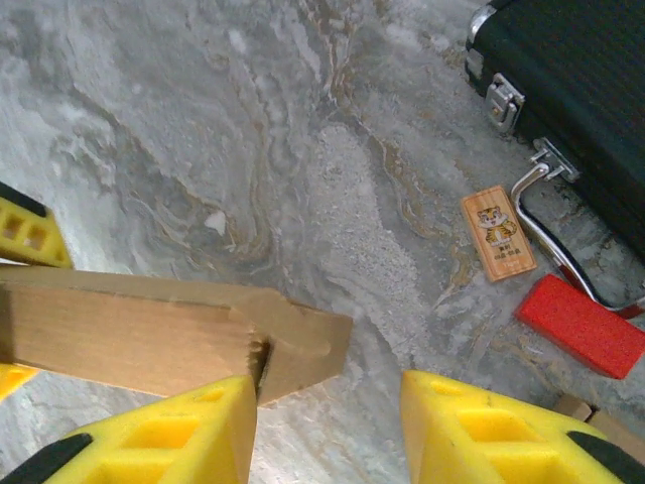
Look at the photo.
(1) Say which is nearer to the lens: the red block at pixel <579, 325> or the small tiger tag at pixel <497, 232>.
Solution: The red block
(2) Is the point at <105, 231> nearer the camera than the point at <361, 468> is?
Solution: No
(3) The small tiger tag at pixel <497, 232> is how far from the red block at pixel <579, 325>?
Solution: Approx. 72 mm
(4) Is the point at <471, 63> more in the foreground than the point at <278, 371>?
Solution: No
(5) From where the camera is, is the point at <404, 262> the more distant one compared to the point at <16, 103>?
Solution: No
